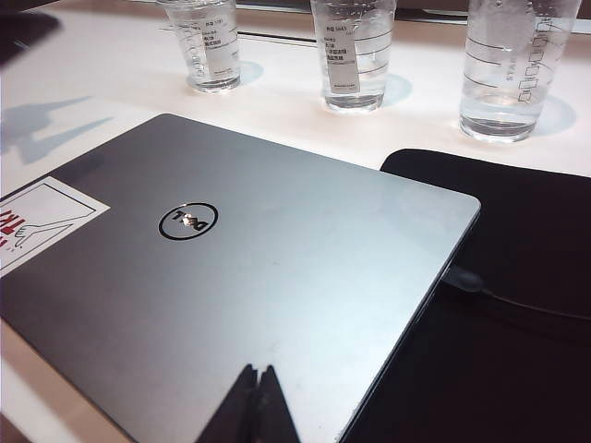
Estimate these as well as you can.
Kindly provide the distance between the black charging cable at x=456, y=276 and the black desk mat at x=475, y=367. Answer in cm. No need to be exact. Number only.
5
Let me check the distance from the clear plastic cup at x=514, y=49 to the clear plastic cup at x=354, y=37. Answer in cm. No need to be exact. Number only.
14
